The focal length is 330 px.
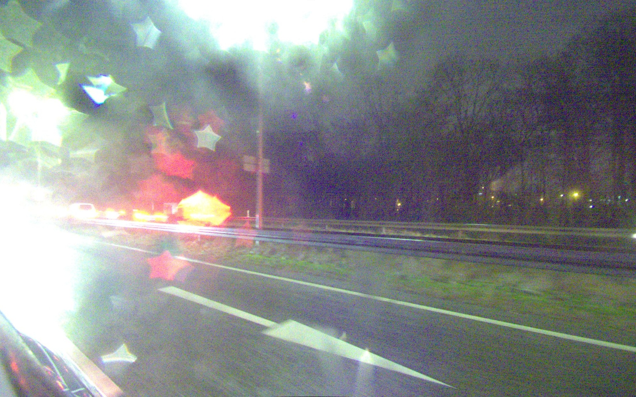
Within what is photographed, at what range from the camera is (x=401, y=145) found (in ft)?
66.4

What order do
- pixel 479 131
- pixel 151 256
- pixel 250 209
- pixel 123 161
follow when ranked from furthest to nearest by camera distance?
1. pixel 123 161
2. pixel 479 131
3. pixel 250 209
4. pixel 151 256

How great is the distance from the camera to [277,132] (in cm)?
3560

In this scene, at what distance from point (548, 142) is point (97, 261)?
4266cm

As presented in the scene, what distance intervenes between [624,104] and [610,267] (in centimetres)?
2656

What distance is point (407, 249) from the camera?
6.29m

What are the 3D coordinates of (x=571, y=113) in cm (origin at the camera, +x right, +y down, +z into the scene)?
(1873, -595, 2398)

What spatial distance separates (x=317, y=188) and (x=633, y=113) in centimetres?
4969

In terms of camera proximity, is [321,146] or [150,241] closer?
[150,241]

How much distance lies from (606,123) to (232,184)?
61.9 metres

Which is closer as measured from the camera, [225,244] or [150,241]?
[225,244]

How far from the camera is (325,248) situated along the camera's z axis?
813 cm

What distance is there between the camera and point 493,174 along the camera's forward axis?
59.0 feet

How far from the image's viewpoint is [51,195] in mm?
29414

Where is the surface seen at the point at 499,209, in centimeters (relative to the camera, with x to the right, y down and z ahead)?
(985, 65, 1751)

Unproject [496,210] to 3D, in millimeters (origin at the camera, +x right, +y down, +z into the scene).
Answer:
(9863, 664, 17763)

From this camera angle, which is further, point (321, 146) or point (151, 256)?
point (321, 146)

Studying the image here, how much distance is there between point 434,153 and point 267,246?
49.4ft

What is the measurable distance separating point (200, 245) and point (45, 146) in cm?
2750

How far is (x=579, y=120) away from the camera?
90.5 ft

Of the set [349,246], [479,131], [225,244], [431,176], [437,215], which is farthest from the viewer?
[479,131]

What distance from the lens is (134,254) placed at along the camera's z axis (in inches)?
387

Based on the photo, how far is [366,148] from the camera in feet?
115
